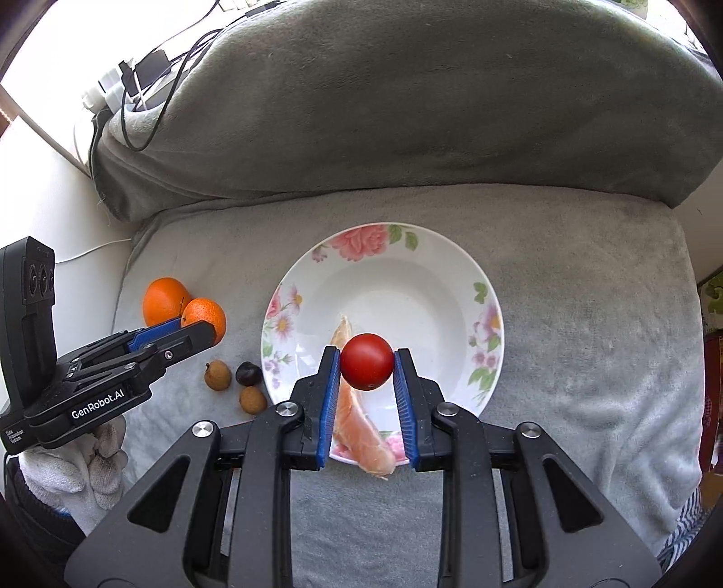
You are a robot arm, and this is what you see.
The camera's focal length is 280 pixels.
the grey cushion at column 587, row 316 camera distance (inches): 6.7
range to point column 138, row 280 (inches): 13.8
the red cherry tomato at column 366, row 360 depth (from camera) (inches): 4.4
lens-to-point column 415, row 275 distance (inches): 8.4
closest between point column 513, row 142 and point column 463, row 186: point column 513, row 142
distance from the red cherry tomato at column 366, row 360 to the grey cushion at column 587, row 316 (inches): 7.5
